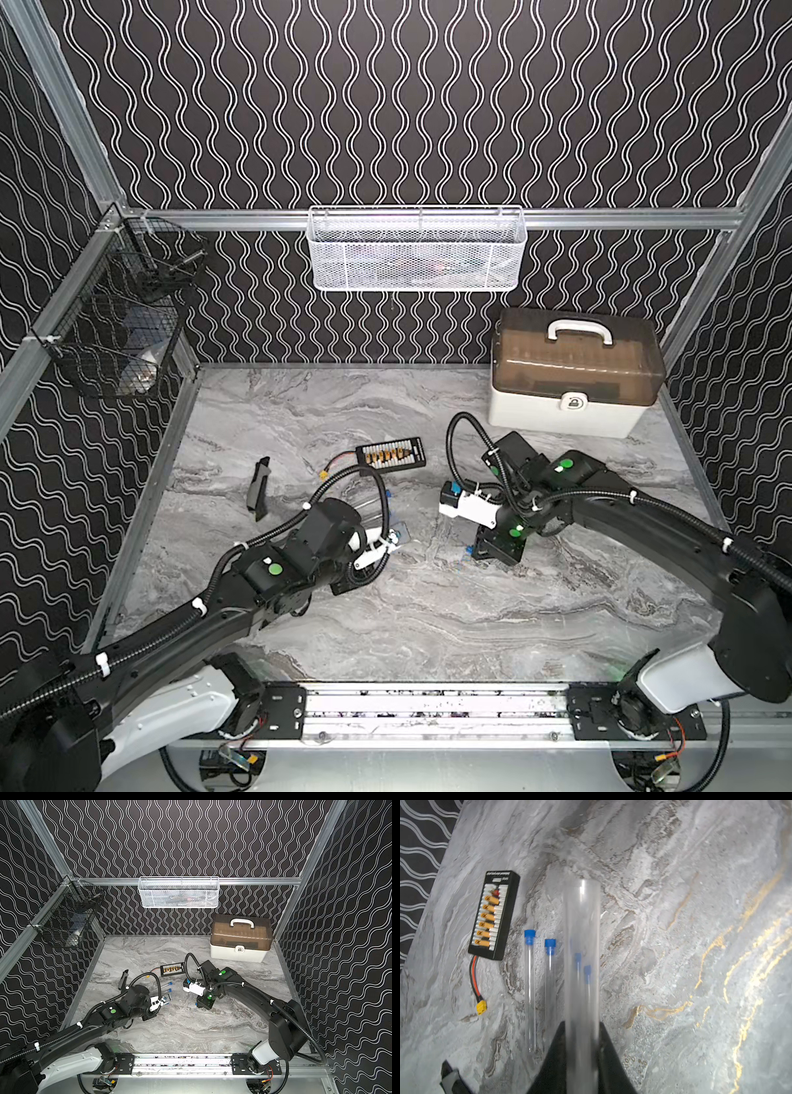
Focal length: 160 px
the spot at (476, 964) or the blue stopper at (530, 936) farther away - The spot at (476, 964).
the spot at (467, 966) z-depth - 29.5 cm.
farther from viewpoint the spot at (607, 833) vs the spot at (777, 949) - The spot at (607, 833).
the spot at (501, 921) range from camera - 25.6 cm.
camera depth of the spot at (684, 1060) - 17.0 cm.
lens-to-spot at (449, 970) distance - 31.1 cm.
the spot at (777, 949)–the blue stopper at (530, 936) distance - 27.0 cm.
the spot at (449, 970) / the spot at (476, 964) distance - 8.0 cm.
